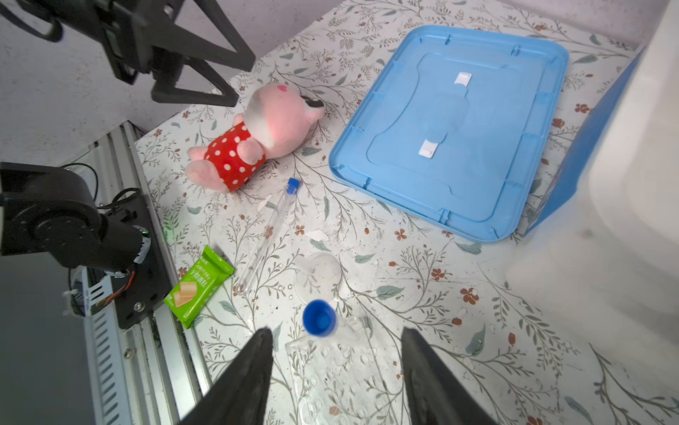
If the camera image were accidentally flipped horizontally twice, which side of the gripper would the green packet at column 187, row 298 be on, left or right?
left

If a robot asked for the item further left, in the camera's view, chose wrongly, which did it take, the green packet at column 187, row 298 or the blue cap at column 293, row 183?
the blue cap

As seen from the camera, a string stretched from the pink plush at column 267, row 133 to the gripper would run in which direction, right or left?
right

